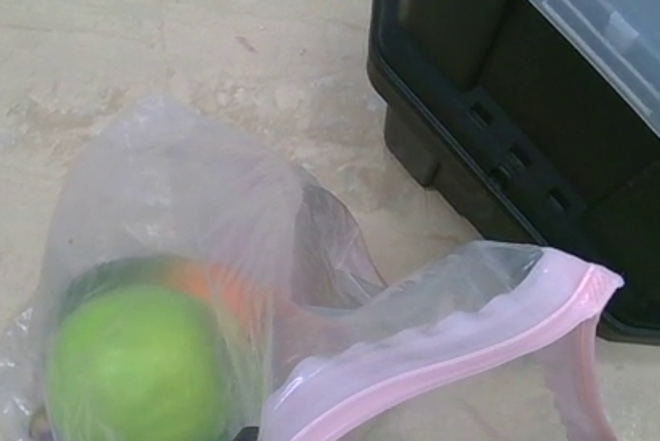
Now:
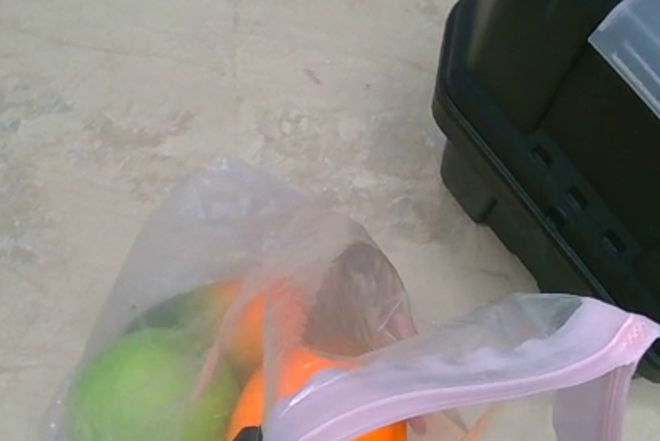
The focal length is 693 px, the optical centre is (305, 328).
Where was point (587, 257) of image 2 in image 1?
[534, 217]
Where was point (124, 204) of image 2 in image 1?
[56, 190]
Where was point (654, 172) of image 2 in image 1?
[594, 125]
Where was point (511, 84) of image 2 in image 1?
[444, 40]
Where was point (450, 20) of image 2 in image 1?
out of view
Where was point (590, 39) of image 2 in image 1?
out of view
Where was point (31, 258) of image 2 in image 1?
out of view
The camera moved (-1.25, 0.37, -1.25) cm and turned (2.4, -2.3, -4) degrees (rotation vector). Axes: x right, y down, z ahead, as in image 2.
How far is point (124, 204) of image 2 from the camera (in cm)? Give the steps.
In image 1: (56, 190)
Lens distortion: small
With the camera's turn undone = (56, 190) rotated by (-2.4, 2.3, 4) degrees = (98, 206)
Disparity in x = 98 - 124 = -26 px
Pixels from centre = 98 - 305 = -207 px
Depth = (focal length * move right - pixels from centre * move ahead) / disparity = (693 * (-1.25) - (-207) * (-1.25)) / (-26) = (-866.25 - 258.75) / (-26) = -1125 / (-26) = 43.3 cm
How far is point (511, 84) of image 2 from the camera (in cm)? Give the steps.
In image 1: (444, 40)
Lens distortion: small
With the camera's turn undone = (444, 40) rotated by (-2.4, 2.3, 4) degrees = (489, 82)
Disparity in x = 489 - 511 = -22 px
Pixels from centre = 489 - 305 = 184 px
Depth = (focal length * move right - pixels from centre * move ahead) / disparity = (693 * (-1.25) - 184 * (-1.25)) / (-22) = (-866.25 - (-230)) / (-22) = -636.25 / (-22) = 28.9 cm
